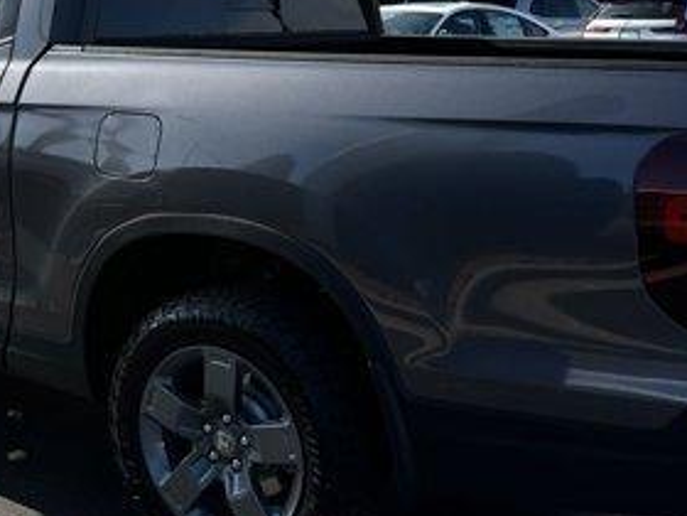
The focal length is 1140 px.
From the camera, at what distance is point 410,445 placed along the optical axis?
2.83 metres

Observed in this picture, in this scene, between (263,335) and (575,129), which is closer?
(575,129)

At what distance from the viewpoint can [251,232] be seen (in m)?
2.88

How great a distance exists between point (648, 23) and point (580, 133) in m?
15.3

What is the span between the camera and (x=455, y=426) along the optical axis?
9.04 ft

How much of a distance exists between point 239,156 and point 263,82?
0.20m

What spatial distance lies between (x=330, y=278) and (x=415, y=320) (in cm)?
24

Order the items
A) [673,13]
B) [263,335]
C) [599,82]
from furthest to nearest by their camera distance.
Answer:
[673,13] > [263,335] > [599,82]

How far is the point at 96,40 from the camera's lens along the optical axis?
338 centimetres

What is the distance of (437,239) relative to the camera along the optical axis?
2.65m

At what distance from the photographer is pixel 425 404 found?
109 inches

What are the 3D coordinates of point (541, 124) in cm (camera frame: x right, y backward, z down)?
(42, -252, -29)

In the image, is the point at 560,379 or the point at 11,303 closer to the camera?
the point at 560,379

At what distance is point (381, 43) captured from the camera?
4.43 m

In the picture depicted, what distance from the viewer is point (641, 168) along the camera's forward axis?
2.44 meters

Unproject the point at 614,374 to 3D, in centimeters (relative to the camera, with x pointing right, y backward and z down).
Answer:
(58, -256, 25)

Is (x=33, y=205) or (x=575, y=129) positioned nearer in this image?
(x=575, y=129)

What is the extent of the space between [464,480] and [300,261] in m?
0.66

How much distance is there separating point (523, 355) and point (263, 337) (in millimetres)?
681

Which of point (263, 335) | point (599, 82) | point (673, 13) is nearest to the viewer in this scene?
point (599, 82)

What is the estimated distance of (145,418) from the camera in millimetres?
3255

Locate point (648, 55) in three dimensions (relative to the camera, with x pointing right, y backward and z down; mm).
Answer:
(966, -3770, -649)

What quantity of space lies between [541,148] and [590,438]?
0.65 m
